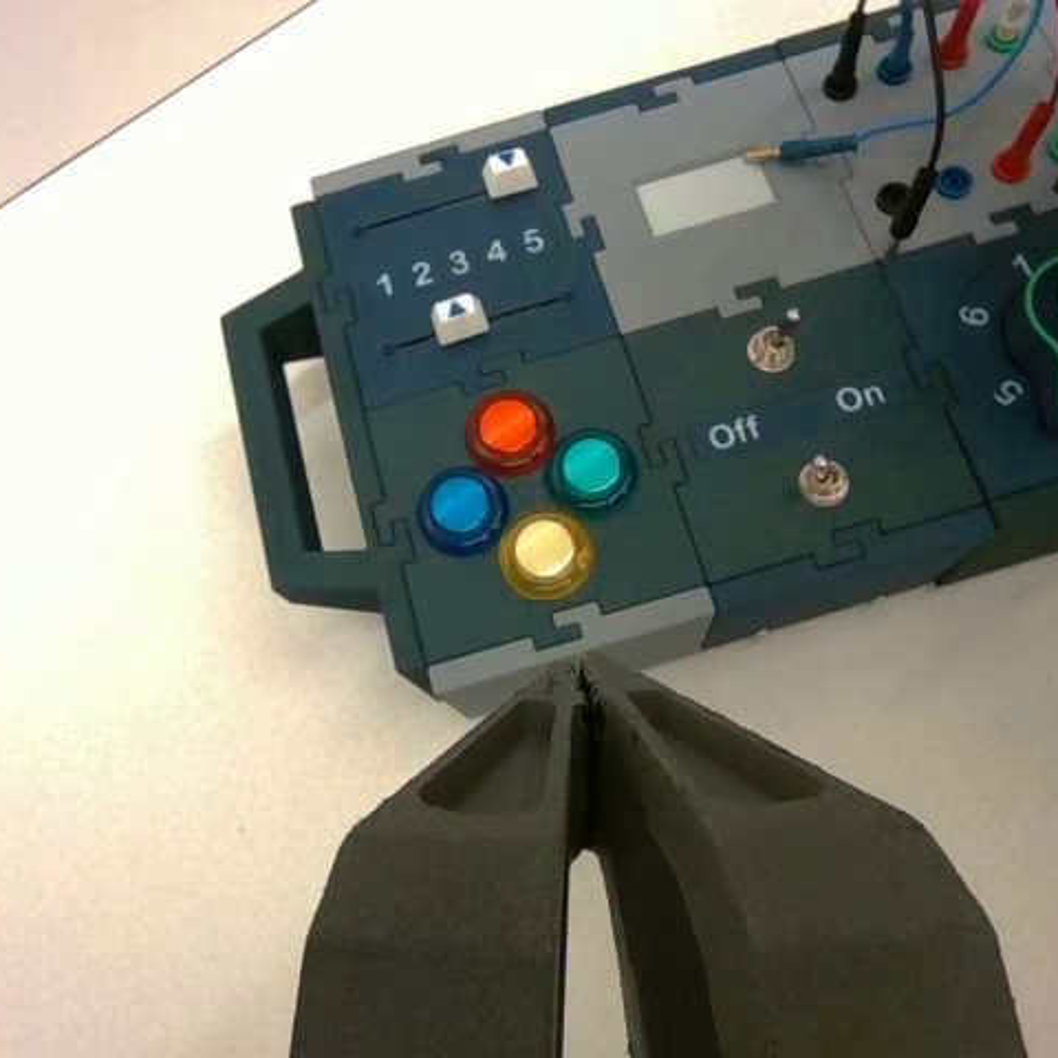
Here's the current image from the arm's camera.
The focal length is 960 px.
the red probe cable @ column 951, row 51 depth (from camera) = 37.2 cm
